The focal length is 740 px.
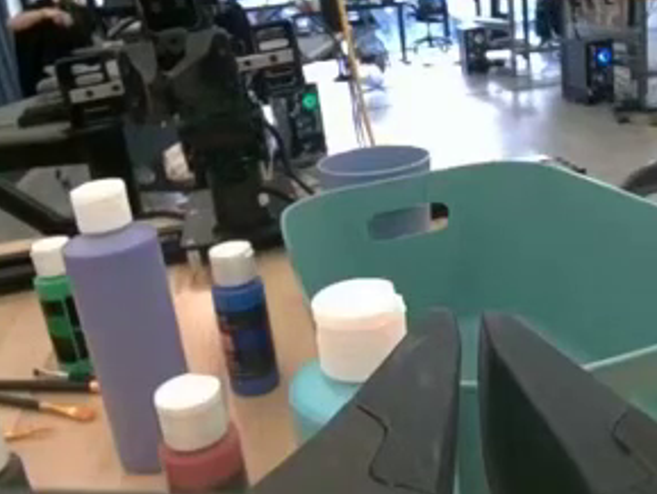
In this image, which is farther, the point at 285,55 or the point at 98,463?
the point at 285,55

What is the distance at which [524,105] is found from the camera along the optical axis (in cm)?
518.9

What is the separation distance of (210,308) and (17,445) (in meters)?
0.200

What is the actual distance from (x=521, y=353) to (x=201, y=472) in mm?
245

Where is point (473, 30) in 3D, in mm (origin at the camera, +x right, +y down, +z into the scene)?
(1122, -1652, 5498)

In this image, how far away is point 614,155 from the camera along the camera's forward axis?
382.8 cm

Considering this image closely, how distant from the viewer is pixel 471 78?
5897mm

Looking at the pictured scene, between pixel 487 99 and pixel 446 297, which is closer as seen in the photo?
pixel 446 297

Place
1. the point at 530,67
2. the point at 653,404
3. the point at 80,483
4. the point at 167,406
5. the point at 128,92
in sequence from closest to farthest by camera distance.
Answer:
the point at 653,404 < the point at 167,406 < the point at 80,483 < the point at 128,92 < the point at 530,67

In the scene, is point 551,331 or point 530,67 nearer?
point 551,331

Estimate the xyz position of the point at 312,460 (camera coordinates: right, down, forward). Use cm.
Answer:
(-0.1, 1.9, 6.5)

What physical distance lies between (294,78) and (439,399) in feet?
1.816

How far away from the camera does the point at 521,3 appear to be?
215.81 inches

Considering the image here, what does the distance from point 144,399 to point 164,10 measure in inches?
12.52

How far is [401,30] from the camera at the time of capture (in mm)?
5493

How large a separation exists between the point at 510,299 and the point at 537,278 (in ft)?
0.095

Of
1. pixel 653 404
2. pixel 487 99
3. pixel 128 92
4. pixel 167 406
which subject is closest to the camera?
pixel 653 404

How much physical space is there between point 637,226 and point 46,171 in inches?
47.60

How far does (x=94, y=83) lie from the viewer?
587 millimetres

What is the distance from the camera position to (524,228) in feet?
1.620

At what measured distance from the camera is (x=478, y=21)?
5.509 metres

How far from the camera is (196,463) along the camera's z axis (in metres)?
0.307

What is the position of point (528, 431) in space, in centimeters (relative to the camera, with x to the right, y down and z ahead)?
(2.2, 2.0, 7.8)
